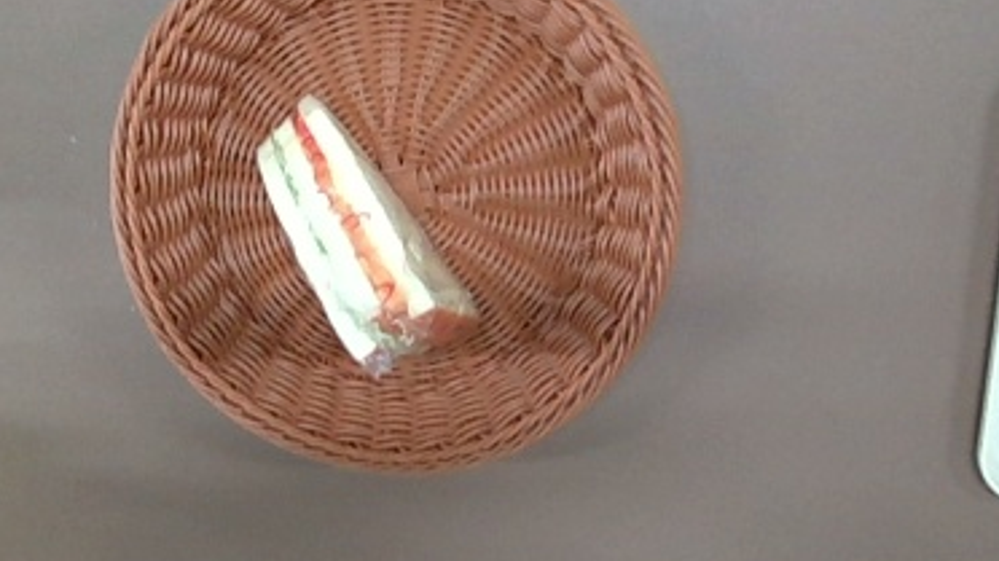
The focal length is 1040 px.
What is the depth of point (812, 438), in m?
0.622
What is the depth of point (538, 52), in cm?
55.4
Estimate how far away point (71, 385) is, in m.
0.618
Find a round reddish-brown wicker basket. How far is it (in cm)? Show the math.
Position in the image: (554, 30)
Edge pixels: (111, 185), (680, 185)
Apparent size = 680 - 111 = 569 px
Real size ~ 29.1 cm
Distance from the camera = focal length * real size / apparent size = 1040 * 29.1 / 569 = 53.2 cm
